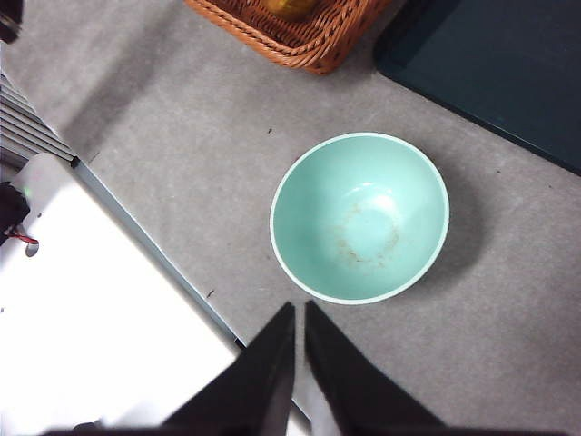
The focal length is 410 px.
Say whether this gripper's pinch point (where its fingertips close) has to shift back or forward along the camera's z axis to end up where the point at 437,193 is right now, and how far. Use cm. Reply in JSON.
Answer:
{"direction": "forward", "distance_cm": 14.7}

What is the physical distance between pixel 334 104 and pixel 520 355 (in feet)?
0.797

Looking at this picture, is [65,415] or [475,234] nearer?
[475,234]

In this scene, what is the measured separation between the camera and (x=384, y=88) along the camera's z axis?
0.356 meters

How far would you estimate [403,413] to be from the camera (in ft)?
0.225

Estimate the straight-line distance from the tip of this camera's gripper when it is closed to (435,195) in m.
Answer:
0.181

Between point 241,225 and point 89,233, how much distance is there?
172 millimetres

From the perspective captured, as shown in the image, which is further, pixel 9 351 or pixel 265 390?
pixel 9 351

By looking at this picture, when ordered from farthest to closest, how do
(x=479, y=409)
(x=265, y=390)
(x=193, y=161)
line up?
(x=193, y=161) > (x=479, y=409) > (x=265, y=390)

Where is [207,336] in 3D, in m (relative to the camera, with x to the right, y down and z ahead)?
(-0.075, 0.100, 0.343)

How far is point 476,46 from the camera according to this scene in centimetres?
33.4

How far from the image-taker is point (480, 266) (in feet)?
0.943

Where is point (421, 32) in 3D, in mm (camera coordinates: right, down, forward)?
(107, -160, 356)

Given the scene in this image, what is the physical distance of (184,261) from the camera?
1.222 feet

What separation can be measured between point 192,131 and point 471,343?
31.5cm

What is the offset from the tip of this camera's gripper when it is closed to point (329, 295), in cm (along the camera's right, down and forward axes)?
(2.0, 2.3, 14.8)

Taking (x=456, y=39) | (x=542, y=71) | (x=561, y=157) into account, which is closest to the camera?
(x=561, y=157)

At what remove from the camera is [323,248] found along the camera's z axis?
0.323 m

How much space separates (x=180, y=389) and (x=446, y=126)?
0.301 metres

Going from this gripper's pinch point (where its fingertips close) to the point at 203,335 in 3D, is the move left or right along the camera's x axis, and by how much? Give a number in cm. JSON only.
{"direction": "left", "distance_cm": 8.0}

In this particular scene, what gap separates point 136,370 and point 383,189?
25.9cm

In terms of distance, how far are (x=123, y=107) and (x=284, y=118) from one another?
0.203m

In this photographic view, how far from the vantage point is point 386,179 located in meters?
0.317

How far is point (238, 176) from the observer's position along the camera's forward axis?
38.2cm

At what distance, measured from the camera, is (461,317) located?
281 mm

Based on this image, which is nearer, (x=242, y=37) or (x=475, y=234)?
(x=475, y=234)

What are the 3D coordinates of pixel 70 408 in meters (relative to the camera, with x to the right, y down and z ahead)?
(-0.201, 0.170, 0.364)
